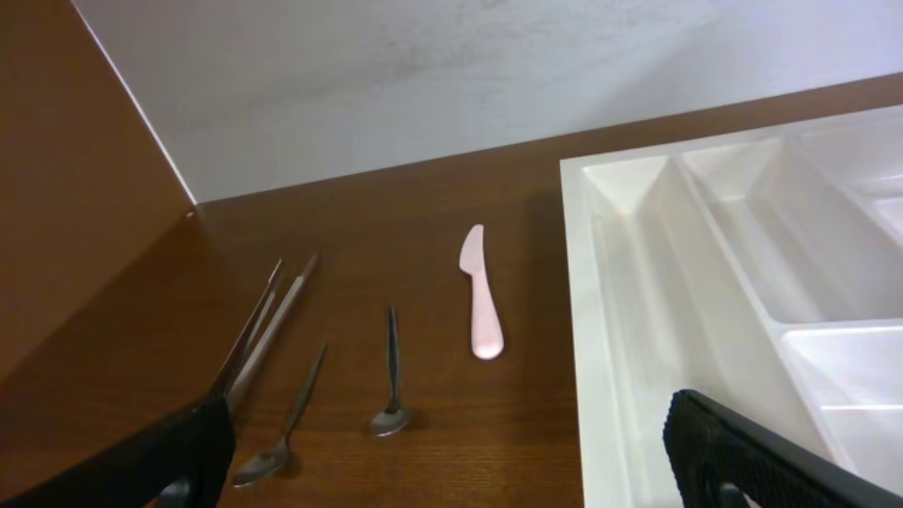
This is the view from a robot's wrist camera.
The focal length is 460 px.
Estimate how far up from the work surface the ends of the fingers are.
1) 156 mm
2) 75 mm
1)
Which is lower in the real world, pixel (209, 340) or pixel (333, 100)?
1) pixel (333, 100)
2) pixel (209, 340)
2)
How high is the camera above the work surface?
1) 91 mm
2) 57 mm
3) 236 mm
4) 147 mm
3)
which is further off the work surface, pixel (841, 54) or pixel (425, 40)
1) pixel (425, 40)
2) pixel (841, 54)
1)
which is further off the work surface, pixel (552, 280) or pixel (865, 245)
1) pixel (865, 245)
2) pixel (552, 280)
1)
